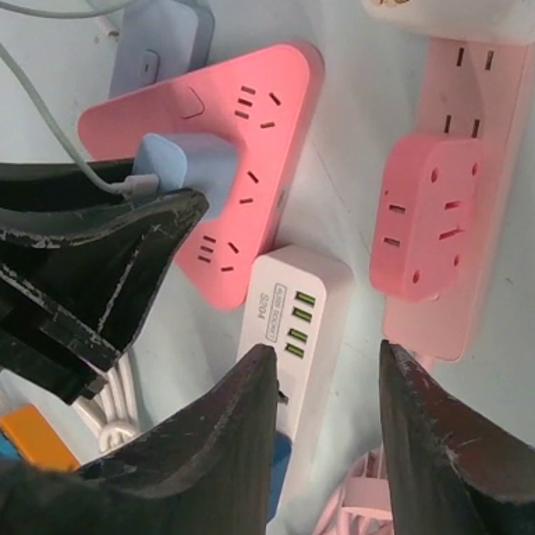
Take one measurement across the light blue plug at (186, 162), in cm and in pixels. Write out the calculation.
Actual size ≈ 4.6 cm
Edge pixels: (145, 136), (229, 189)
Size in the image = √((229 - 145)² + (189 - 136)²) = 99 px
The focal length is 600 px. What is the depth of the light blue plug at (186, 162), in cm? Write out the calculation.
Distance = focal length × actual size / size in the image = 600 × 4.6 / 99 = 27.9 cm
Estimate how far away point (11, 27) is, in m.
0.432
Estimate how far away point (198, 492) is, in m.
0.062
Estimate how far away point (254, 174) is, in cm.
31.6
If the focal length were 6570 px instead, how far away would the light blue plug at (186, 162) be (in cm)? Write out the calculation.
Distance = focal length × actual size / size in the image = 6570 × 4.6 / 99 = 305.3 cm
